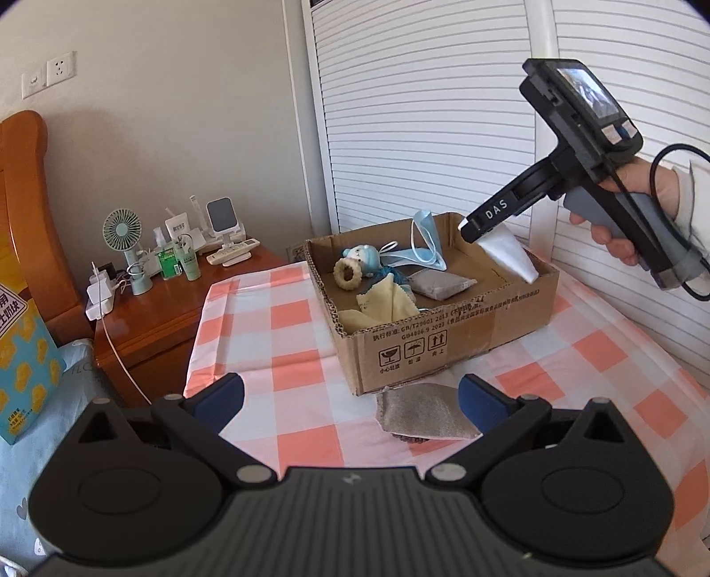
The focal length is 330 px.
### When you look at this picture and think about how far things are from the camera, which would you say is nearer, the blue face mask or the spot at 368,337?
The spot at 368,337

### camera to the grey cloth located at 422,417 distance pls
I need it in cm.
24.9 cm

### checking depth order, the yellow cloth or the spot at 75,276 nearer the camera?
The yellow cloth

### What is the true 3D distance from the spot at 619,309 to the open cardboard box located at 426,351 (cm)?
42.0 cm

